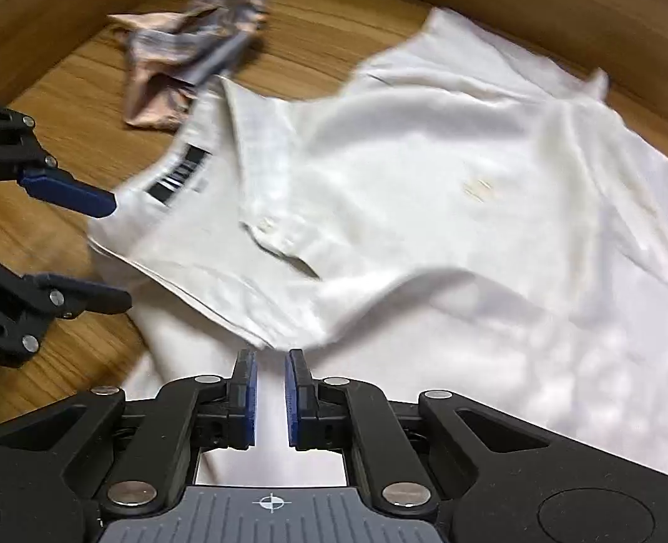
(1) Is the spot at pixel (170, 227) in front of the spot at pixel (619, 493), as seen from the camera?
Solution: No.
(2) Is the spot at pixel (372, 375) in front of the spot at pixel (87, 55), as seen from the camera?
Solution: Yes.
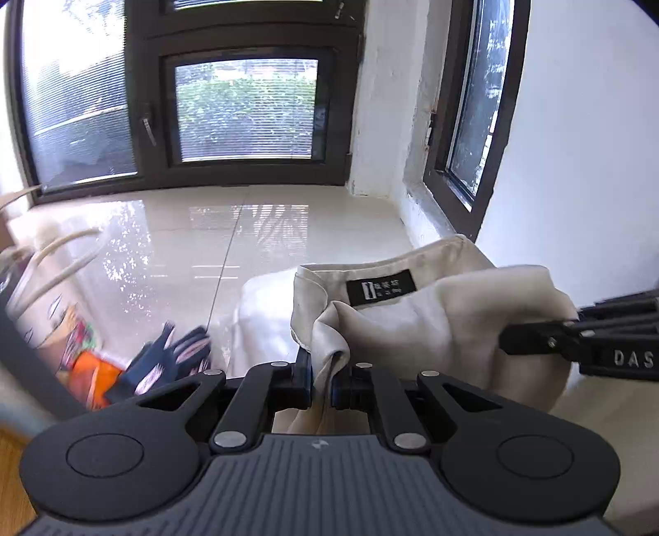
(3) Is the spot at pixel (566, 227) in front of the spot at pixel (68, 225), as seen from the camera?
Solution: Yes.
(4) Is the spot at pixel (113, 158) in front of the spot at pixel (223, 269), as seen from the camera?
Solution: No.
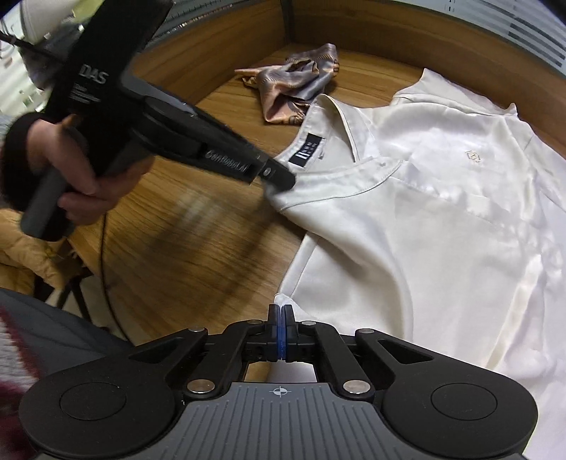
(5) Is the spot at pixel (357, 186) in front of the spot at pixel (391, 123), as seen from the camera?
Solution: Yes.
(6) Is the spot at pixel (178, 64) in front of the spot at pixel (281, 35), as seen from the camera?
Solution: Yes.
